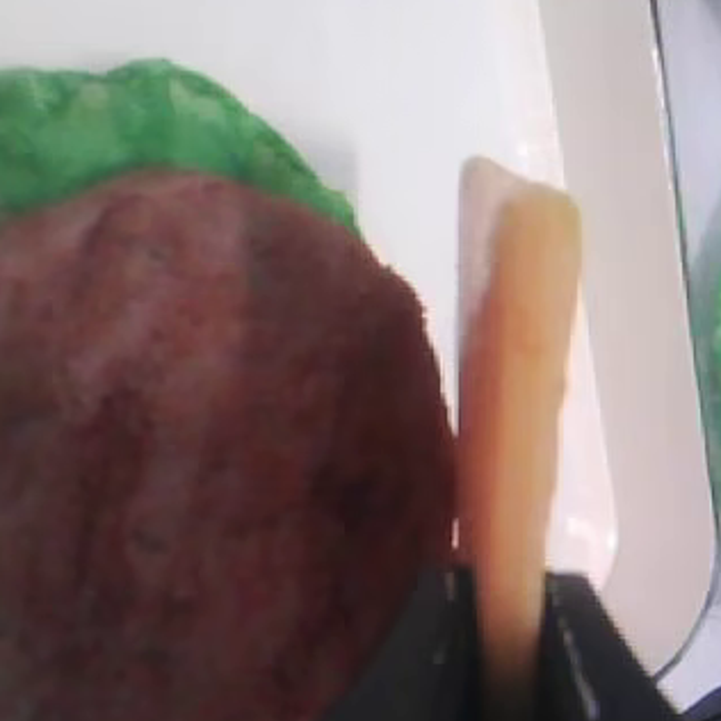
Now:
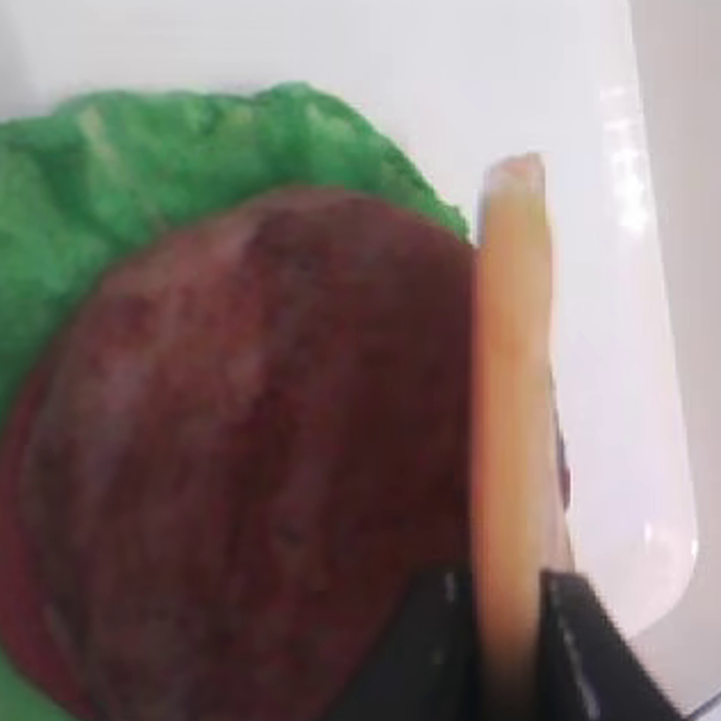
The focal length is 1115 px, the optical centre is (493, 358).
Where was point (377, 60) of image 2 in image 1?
[261, 36]
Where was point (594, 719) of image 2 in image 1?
on the gripper
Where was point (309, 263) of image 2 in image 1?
[161, 252]
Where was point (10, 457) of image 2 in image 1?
out of view
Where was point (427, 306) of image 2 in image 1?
[298, 297]
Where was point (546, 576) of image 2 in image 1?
on the gripper
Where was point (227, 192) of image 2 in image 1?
[81, 176]
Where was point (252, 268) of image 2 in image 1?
[95, 258]
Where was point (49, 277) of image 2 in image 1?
out of view
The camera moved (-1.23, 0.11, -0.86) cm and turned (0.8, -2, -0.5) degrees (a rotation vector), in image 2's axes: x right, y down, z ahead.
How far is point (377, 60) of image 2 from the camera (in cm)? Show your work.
Match in image 1: (261, 36)
Lens distortion: small
Without the rotation = (261, 36) rotated by (-0.8, 2, 0.5) degrees = (305, 53)
Parallax in x = 305 - 377 = -72 px
Pixels from centre = 305 - 493 = -188 px
Depth = (focal length * move right - pixels from centre * move ahead) / parallax = (1115 * (-1.23) - (-188) * (-0.86)) / (-72) = (-1371.45 - 161.68) / (-72) = -1533.13 / (-72) = 21.3 cm
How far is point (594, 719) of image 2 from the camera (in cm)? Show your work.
Match in image 1: it moves with the camera, so can't triangulate
Depth by eye ≈ 8.6 cm
